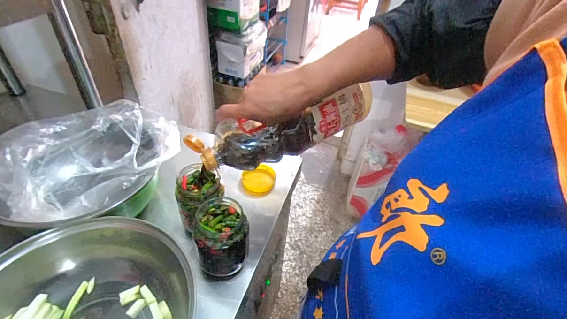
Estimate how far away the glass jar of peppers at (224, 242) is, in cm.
46.2
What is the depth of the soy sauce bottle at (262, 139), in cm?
47.5
